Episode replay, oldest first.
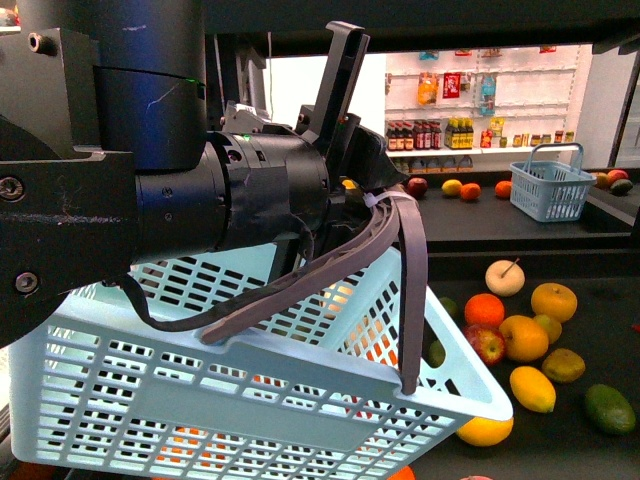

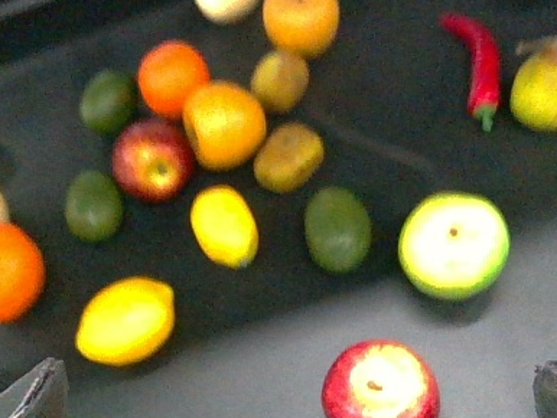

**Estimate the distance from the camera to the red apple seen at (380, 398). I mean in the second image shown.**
approx. 40 cm

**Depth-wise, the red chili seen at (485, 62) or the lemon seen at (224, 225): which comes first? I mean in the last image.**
the lemon

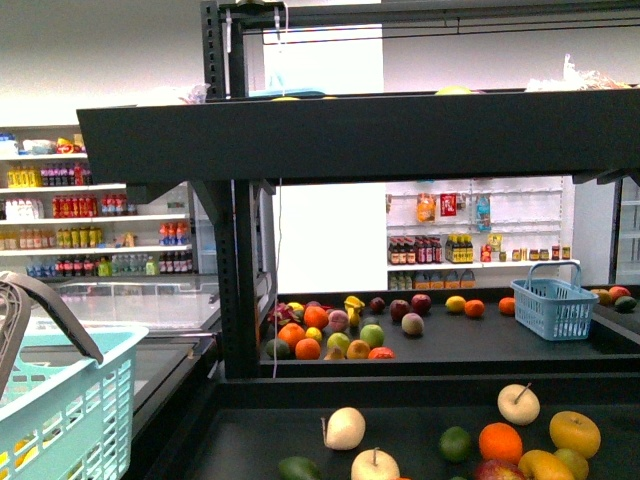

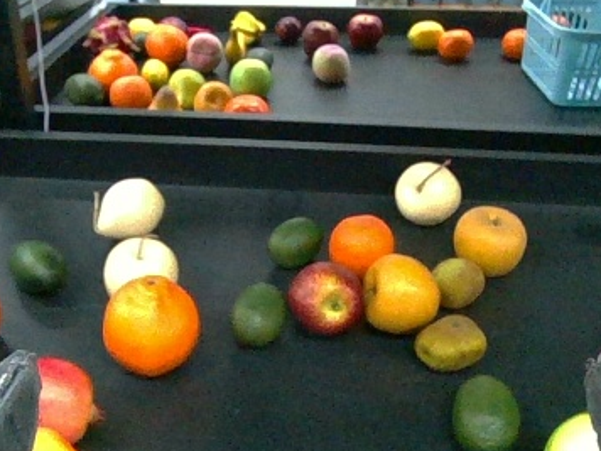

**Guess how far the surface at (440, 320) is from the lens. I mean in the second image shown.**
approx. 50 cm

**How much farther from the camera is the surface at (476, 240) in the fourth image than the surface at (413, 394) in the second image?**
50 cm

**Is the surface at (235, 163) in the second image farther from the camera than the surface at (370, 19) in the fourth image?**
no

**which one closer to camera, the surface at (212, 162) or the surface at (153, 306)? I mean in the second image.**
the surface at (153, 306)

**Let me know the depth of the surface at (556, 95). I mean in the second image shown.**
approx. 57 cm

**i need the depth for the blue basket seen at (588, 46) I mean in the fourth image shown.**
approx. 156 cm

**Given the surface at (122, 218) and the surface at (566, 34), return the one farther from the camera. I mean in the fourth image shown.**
the surface at (566, 34)

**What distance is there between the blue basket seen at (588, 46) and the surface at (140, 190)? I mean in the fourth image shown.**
approx. 113 cm

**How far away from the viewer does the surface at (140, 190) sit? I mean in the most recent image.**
approx. 95 cm

